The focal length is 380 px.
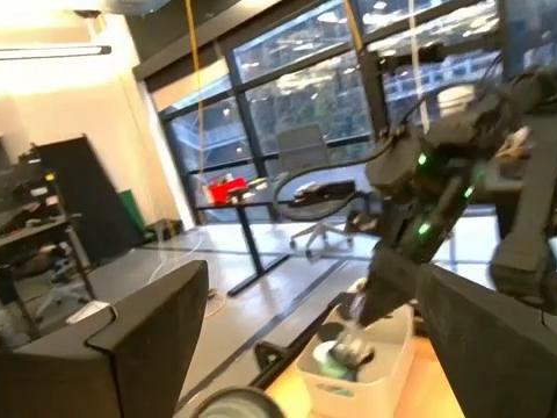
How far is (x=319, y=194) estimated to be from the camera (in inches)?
85.35

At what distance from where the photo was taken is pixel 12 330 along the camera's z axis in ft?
8.041

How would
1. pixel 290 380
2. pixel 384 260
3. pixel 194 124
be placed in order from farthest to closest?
1. pixel 194 124
2. pixel 290 380
3. pixel 384 260

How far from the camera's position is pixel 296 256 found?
140.50 inches

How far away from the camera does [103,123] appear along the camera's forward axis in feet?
14.668

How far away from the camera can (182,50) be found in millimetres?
4167

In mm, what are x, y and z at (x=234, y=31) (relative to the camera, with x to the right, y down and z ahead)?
(-453, -1841, 3908)

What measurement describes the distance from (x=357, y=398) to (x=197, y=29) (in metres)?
4.197

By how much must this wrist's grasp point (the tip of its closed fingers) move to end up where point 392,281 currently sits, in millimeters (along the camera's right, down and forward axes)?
(112, 57, 291)

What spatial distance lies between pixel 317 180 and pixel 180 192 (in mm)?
3158

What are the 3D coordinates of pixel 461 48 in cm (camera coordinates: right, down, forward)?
(50.6, -44.5, 103.9)

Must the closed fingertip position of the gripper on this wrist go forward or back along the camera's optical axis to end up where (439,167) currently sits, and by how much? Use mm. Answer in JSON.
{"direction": "forward", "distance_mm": 285}

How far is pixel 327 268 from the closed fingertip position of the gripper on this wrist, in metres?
3.103

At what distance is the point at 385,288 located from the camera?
1.389ft

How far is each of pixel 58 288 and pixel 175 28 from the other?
2948 mm

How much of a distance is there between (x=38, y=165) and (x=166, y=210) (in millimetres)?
2230

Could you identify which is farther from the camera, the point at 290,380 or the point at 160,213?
the point at 160,213

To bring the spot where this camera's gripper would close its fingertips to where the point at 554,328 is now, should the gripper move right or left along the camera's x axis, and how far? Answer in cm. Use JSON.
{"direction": "right", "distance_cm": 4.0}

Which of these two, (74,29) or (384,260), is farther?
(74,29)

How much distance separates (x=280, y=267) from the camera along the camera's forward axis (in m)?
3.426

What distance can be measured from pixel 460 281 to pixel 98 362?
79 mm

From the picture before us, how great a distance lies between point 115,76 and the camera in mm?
4549

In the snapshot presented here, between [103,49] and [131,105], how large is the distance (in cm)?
112.0

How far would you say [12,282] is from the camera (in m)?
2.950

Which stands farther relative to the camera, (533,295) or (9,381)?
(533,295)

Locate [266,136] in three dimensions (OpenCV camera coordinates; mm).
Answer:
(-136, -804, 4181)

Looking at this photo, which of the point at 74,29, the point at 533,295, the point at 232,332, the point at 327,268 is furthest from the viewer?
the point at 74,29
